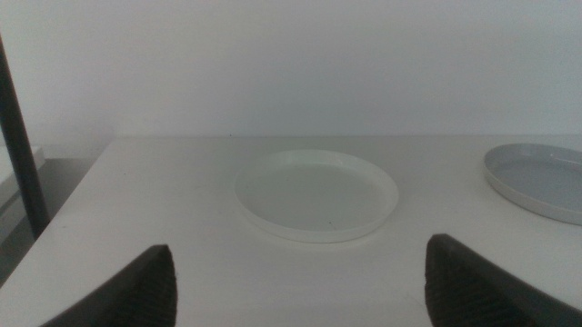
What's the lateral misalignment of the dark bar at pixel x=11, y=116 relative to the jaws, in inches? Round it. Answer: Left 10 inches
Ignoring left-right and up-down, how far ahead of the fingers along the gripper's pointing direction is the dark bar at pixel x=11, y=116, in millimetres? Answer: ~272 millimetres
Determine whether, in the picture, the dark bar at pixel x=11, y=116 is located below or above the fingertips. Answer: Above
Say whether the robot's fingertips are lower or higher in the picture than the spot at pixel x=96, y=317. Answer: Higher
